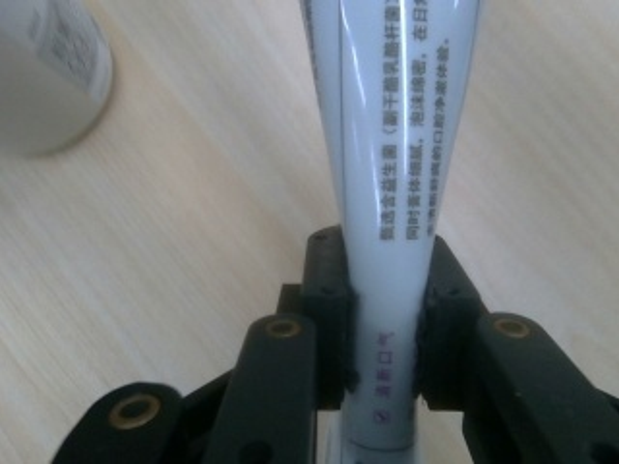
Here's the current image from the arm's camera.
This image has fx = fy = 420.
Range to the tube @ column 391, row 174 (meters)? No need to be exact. It's 0.07 m away.
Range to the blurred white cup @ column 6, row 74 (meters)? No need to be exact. It's 0.14 m away.
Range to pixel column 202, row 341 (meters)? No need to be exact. It's 0.18 m away.
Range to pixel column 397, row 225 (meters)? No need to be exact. It's 0.07 m away.
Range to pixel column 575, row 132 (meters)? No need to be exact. It's 0.18 m away.
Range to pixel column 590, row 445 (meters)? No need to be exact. It's 0.05 m away.
